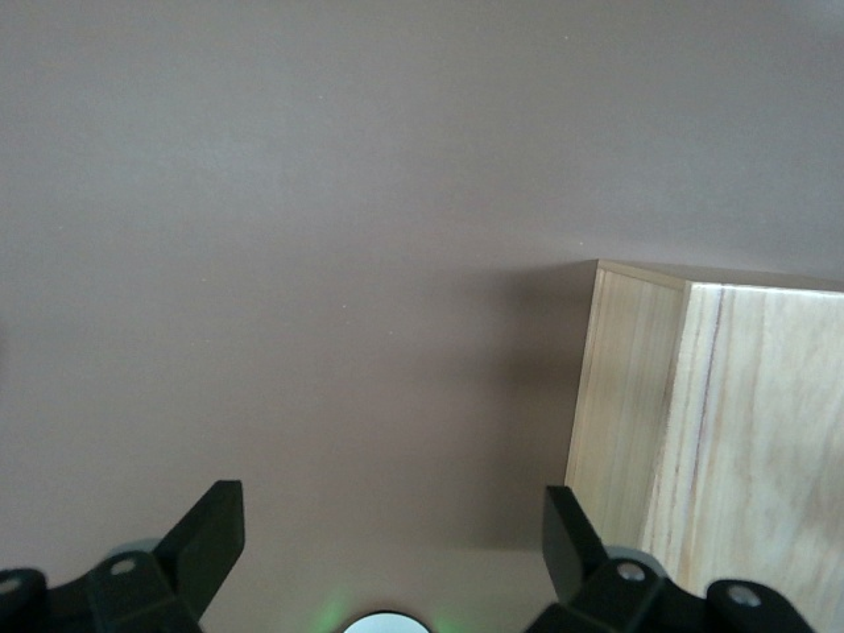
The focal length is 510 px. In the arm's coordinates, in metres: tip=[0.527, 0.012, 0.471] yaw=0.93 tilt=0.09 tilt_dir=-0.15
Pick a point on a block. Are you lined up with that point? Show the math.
Block: at (707, 454)
Spot straight below the gripper: (402, 309)
Offset right in the picture: about 0.274 m
Offset up in the picture: about -0.110 m
Picture right, in the arm's axes = (cos(yaw), sin(yaw)) = (cos(0.93), sin(0.93)) = (0.598, 0.802)
Picture up, in the arm's axes = (-sin(yaw), cos(yaw)) = (-0.802, 0.598)
Move = offset right * picture right + offset up * picture up = 0.274 * (0.598, 0.802) + (-0.110) * (-0.802, 0.598) = (0.252, 0.154) m
Goal = tip + move = (0.527, 0.012) + (0.252, 0.154) = (0.779, 0.166) m
Length of the move = sqrt(0.252^2 + 0.154^2) = 0.295 m
Lined up (within 0.02 m)? 0.295 >= 0.02, so no
